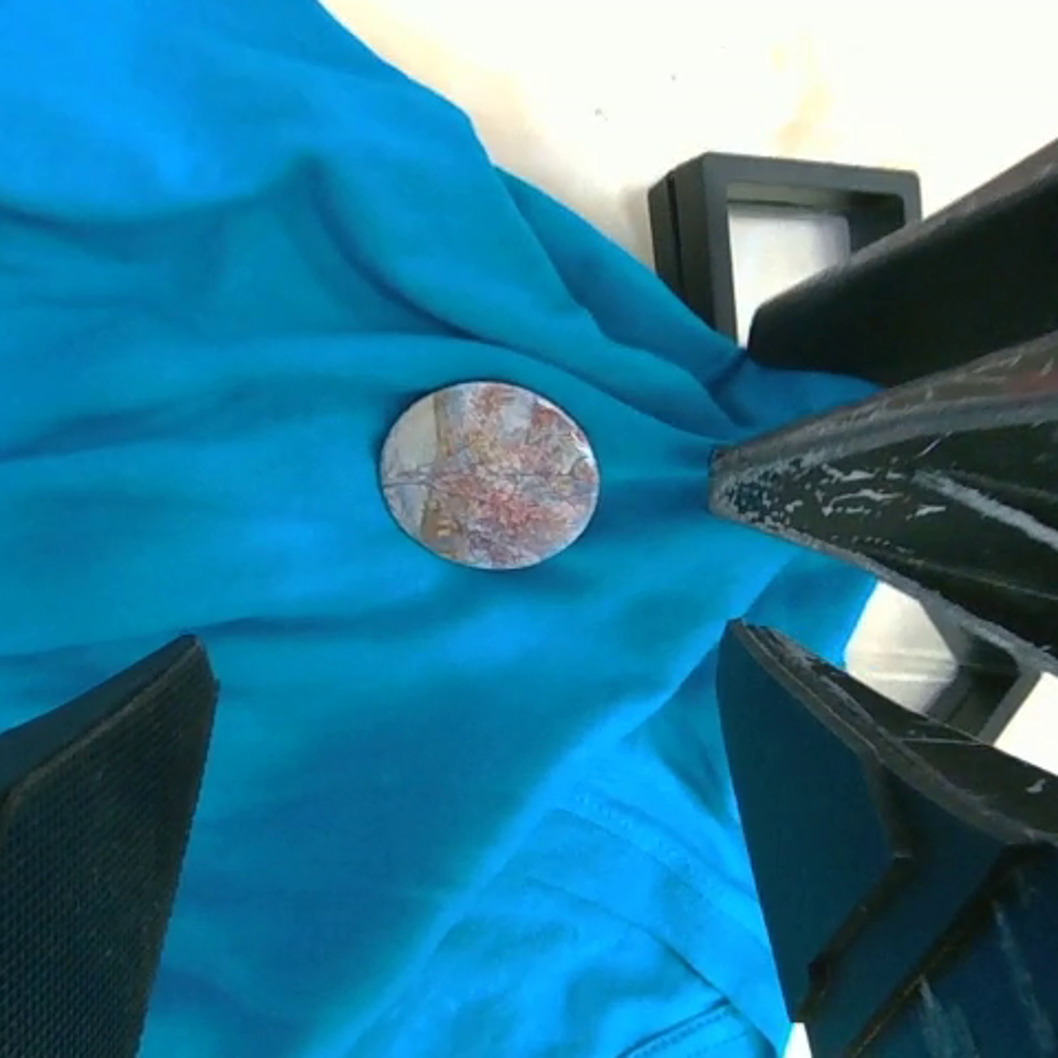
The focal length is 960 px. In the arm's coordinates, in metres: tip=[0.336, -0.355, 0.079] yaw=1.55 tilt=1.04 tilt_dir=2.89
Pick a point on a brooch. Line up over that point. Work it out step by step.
Brooch: at (490, 472)
Where the gripper would land: (385, 652)
Gap right in the picture: about 0.015 m
Gap up in the picture: about 0.035 m
Picture right, in the arm's axes = (cos(yaw), sin(yaw)) = (cos(1.55), sin(1.55)) = (0.021, 1.000)
Picture up, in the arm's axes = (-sin(yaw), cos(yaw)) = (-1.000, 0.021)
Move = gap right * picture right + gap up * picture up = 0.015 * (0.021, 1.000) + 0.035 * (-1.000, 0.021) = (-0.035, 0.016) m
Goal = tip + move = (0.336, -0.355) + (-0.035, 0.016) = (0.301, -0.339) m
Distance to move = sqrt((-0.035)^2 + 0.016^2) = 0.038 m
Lined up already (within 0.02 m)? 0.038 >= 0.02, so no
